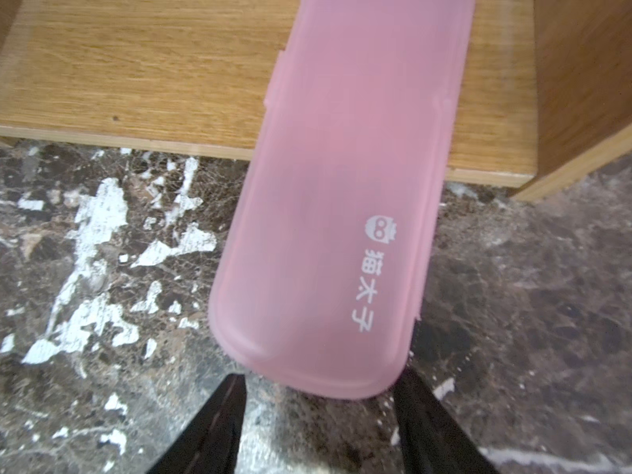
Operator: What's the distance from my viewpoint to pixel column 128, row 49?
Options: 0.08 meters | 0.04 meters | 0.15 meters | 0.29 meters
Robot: 0.15 meters
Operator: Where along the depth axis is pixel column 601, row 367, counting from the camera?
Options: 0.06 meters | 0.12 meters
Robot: 0.12 meters
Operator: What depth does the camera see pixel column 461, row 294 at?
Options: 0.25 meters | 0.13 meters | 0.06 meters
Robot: 0.13 meters
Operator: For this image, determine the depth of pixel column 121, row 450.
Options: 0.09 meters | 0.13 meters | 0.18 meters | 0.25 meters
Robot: 0.13 meters
